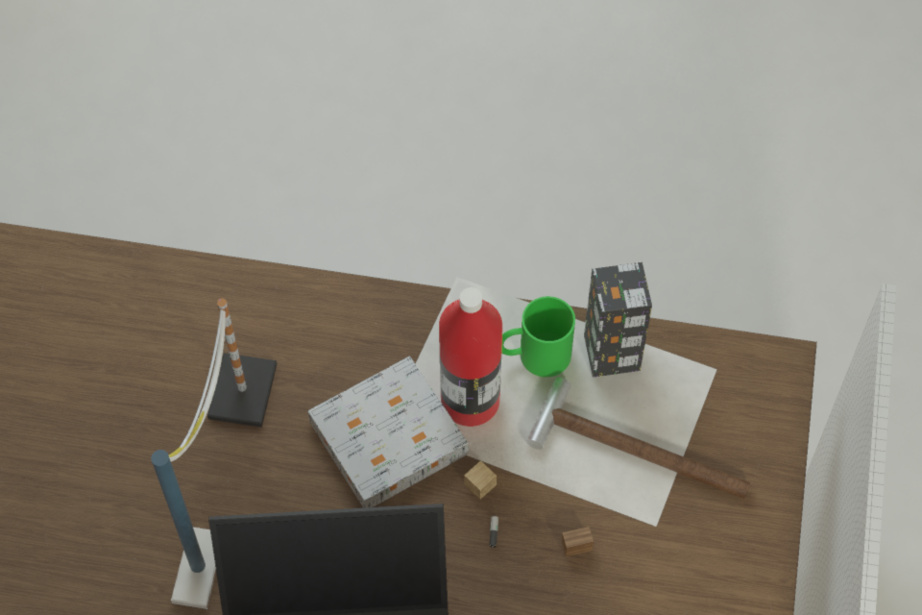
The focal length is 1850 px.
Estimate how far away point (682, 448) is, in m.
2.70
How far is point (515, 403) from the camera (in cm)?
273.8
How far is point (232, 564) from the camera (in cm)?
250.0
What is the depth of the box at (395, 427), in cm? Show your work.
Actual size: about 17.7 cm
Endpoints: (335, 461), (441, 402)
Apparent size = sqrt((441 - 335)^2 + (461 - 402)^2) = 121 px
Distance from the camera = focal length * actual size / apparent size = 1850 * 17.7 / 121 = 270.6 cm
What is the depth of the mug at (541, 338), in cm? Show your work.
Actual size: about 11.5 cm
Endpoints: (524, 366), (566, 302)
Apparent size = sqrt((566 - 524)^2 + (366 - 302)^2) = 77 px
Distance from the camera = focal length * actual size / apparent size = 1850 * 11.5 / 77 = 276.3 cm
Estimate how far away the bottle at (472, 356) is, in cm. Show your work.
Actual size: about 8.4 cm
Endpoints: (440, 356), (500, 356)
Apparent size = 500 - 440 = 60 px
Distance from the camera = focal length * actual size / apparent size = 1850 * 8.4 / 60 = 259.0 cm
